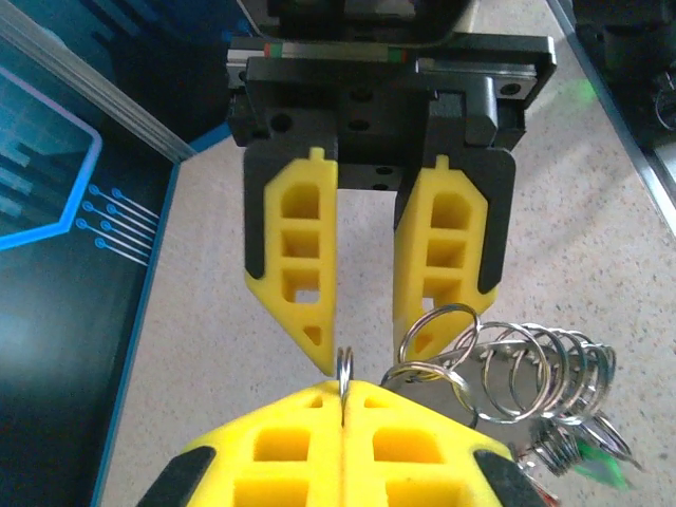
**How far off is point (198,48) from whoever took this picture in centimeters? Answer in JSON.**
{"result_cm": 72.4}

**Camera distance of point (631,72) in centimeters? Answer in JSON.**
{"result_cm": 39.1}

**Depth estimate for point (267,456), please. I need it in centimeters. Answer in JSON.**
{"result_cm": 7.2}

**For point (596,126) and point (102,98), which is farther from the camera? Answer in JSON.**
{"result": "point (102,98)"}

